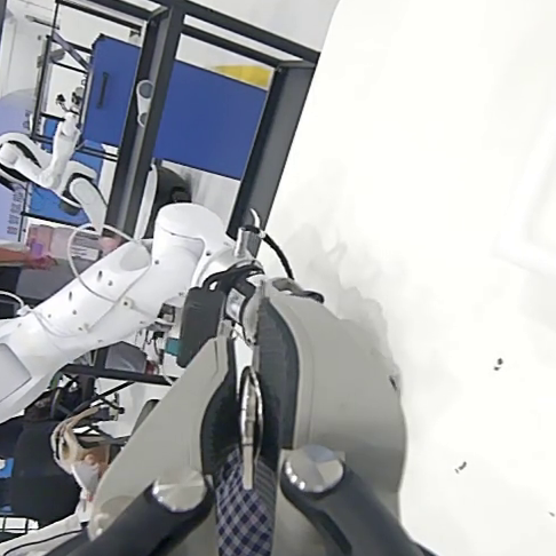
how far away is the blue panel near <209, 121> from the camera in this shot 1938 mm
